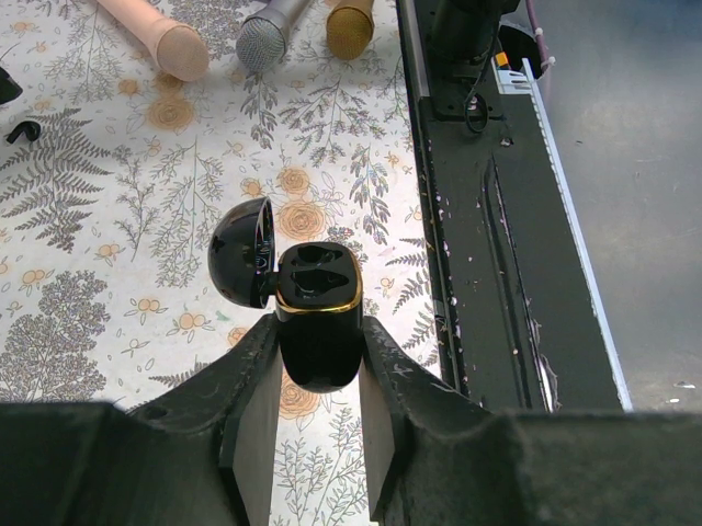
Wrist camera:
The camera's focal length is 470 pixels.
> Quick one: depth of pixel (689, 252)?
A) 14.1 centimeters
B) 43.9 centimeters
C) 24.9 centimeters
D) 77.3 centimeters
B) 43.9 centimeters
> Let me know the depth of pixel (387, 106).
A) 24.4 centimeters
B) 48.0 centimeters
B) 48.0 centimeters
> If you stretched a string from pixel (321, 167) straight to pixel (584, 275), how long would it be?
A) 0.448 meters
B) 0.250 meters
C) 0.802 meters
B) 0.250 meters
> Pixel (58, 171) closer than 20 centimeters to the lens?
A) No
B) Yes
A) No
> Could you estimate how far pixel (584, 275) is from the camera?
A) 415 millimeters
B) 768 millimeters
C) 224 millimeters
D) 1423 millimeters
A) 415 millimeters
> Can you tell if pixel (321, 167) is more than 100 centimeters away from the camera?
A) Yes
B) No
B) No
